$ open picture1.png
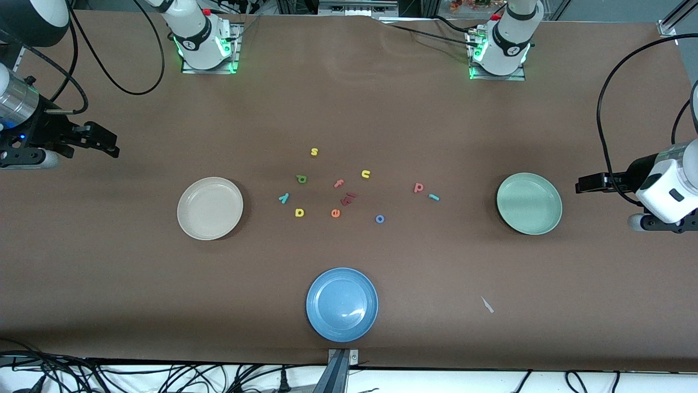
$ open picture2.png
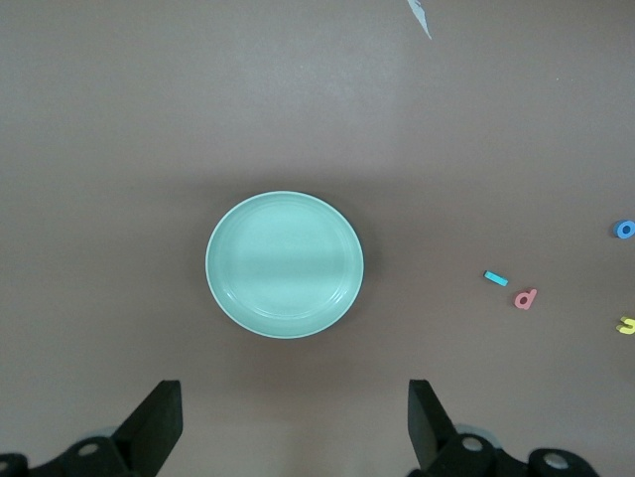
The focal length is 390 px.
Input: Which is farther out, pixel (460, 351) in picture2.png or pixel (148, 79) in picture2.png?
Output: pixel (460, 351) in picture2.png
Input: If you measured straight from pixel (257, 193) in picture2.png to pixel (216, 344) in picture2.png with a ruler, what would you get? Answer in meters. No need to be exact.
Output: 0.22 metres
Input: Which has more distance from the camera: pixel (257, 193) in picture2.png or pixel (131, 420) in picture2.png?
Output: pixel (257, 193) in picture2.png
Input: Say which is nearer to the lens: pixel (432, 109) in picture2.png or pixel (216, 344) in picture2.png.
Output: pixel (432, 109) in picture2.png
